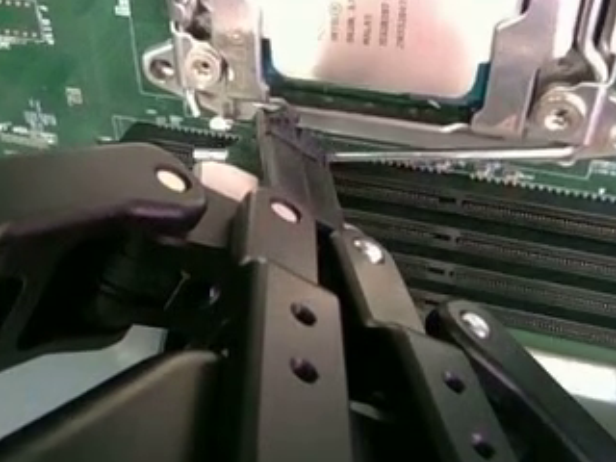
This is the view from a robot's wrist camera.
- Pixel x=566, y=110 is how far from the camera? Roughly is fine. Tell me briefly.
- 14 cm.
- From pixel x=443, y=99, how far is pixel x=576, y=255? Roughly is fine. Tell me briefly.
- Straight line: 4 cm.
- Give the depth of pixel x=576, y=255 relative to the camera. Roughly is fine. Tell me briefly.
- Around 16 cm.
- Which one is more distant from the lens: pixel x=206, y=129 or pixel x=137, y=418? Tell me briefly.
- Looks like pixel x=206, y=129.
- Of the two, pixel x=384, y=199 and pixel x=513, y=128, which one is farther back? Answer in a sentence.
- Pixel x=384, y=199 sits farther back.
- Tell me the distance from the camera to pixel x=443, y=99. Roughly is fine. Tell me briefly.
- Roughly 15 cm from the viewpoint.
